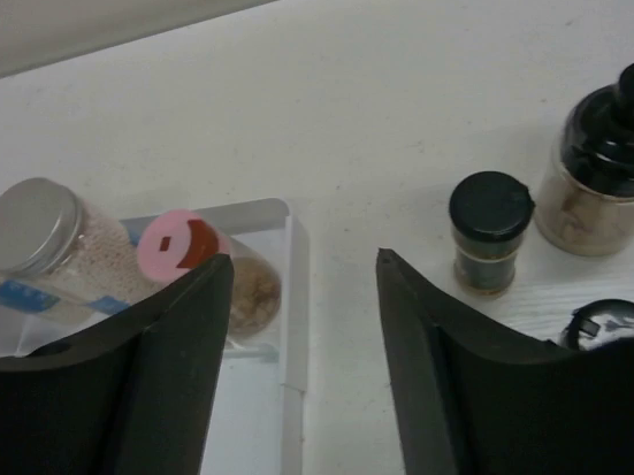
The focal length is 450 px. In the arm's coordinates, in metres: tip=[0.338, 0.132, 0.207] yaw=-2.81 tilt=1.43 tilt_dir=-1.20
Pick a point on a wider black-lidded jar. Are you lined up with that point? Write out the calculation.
Wider black-lidded jar: at (619, 152)
Where the gripper would land, going straight down: (395, 371)
Gap right in the image ≈ 0.134 m
Gap up in the image ≈ 0.071 m
Image right, in the arm's axes = (cos(yaw), sin(yaw)) = (cos(-2.81), sin(-2.81)) = (-0.946, -0.326)
Image up, in the arm's axes = (-sin(yaw), cos(yaw)) = (0.326, -0.946)
Move = gap right × image right + gap up × image up = 0.134 × (-0.946, -0.326) + 0.071 × (0.326, -0.946) = (-0.104, -0.111) m
Target = tip + move = (0.338, 0.132) + (-0.104, -0.111) = (0.234, 0.021) m
Distance to move = √((-0.104)² + (-0.111)²) = 0.152 m
Lined up (within 0.02 m)? 0.152 ≥ 0.02, so no
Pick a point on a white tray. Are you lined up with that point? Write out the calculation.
White tray: at (253, 439)
Where the gripper would land, going straight down: (395, 371)
Gap right in the image ≈ -0.099 m
Gap up in the image ≈ -0.038 m
Image right, in the arm's axes = (cos(yaw), sin(yaw)) = (cos(-2.81), sin(-2.81)) = (-0.946, -0.326)
Image up, in the arm's axes = (-sin(yaw), cos(yaw)) = (0.326, -0.946)
Move = gap right × image right + gap up × image up = -0.099 × (-0.946, -0.326) + (-0.038) × (0.326, -0.946) = (0.081, 0.068) m
Target = tip + move = (0.338, 0.132) + (0.081, 0.068) = (0.419, 0.200) m
Distance to move = √(0.081² + 0.068²) = 0.106 m
Lined up (within 0.02 m)? 0.106 ≥ 0.02, so no
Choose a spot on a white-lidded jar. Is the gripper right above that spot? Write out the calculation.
White-lidded jar: at (44, 238)
Where the gripper would land, going straight down: (395, 371)
Gap right in the image ≈ -0.157 m
Gap up in the image ≈ 0.049 m
Image right, in the arm's axes = (cos(yaw), sin(yaw)) = (cos(-2.81), sin(-2.81)) = (-0.946, -0.326)
Image up, in the arm's axes = (-sin(yaw), cos(yaw)) = (0.326, -0.946)
Move = gap right × image right + gap up × image up = -0.157 × (-0.946, -0.326) + 0.049 × (0.326, -0.946) = (0.164, 0.005) m
Target = tip + move = (0.338, 0.132) + (0.164, 0.005) = (0.502, 0.137) m
Distance to move = √(0.164² + 0.005²) = 0.164 m
Lined up (within 0.02 m)? 0.164 ≥ 0.02, so no
